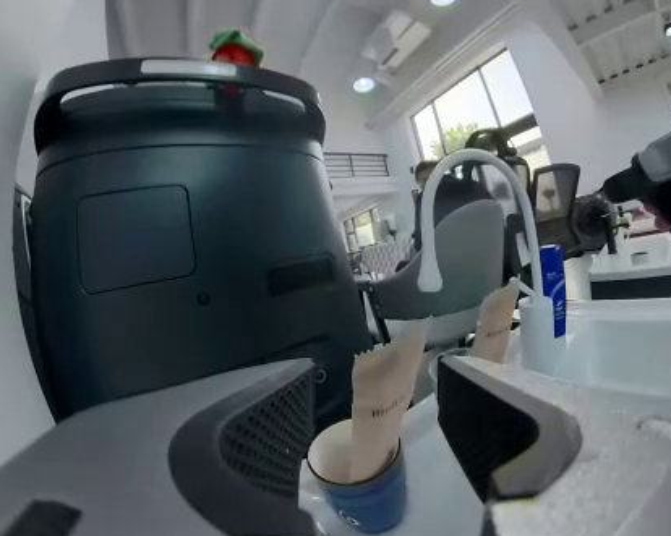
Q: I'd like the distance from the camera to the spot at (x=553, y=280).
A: 347 millimetres
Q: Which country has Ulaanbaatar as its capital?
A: Ulaanbaatar is the capital of Mongolia.
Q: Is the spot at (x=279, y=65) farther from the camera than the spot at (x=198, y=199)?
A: yes
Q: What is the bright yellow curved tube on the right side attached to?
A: The curved tube is white, not yellow, and it rises from a white base on the table.
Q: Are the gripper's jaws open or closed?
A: They are open.
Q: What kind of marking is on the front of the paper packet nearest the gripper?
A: Dark printed lettering.
